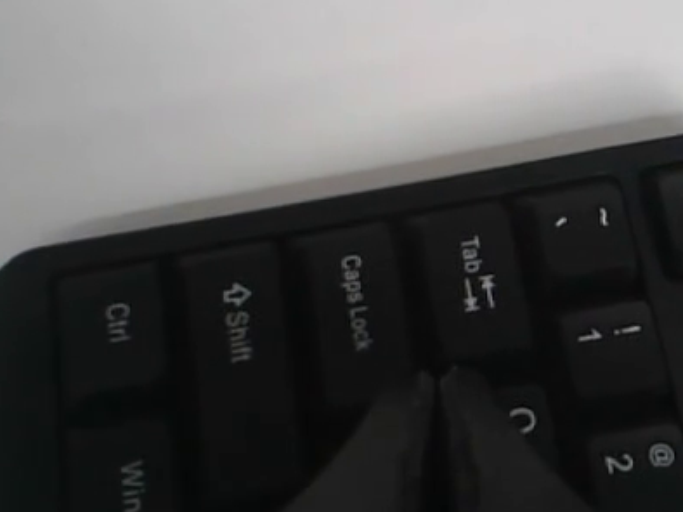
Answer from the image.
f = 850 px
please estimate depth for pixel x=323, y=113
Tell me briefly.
16.7 cm, roughly.
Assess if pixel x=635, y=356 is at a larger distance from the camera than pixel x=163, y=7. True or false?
False.
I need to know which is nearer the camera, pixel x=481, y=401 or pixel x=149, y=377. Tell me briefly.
Pixel x=481, y=401, I think.
